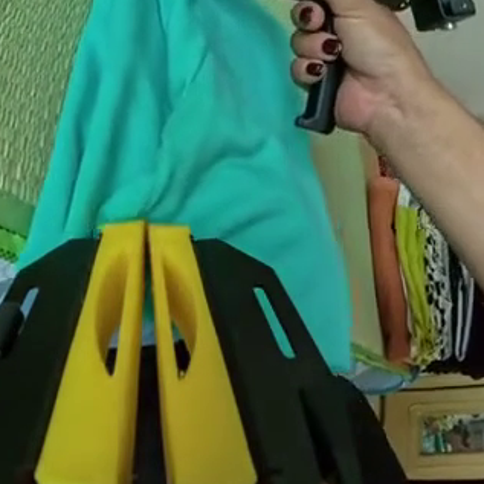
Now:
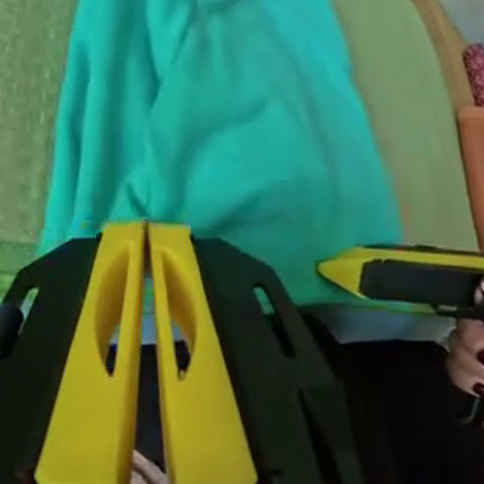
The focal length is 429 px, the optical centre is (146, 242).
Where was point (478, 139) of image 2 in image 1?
[386, 207]
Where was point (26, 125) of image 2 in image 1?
[50, 88]
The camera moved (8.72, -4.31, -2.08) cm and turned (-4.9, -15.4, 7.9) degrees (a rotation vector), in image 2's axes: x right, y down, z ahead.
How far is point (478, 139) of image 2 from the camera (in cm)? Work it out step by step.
In image 1: (386, 207)
Lens distortion: too large to triangulate
Depth: about 103.9 cm
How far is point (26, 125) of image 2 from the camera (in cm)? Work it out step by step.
In image 1: (50, 88)
Lens distortion: too large to triangulate
Depth: about 32.2 cm
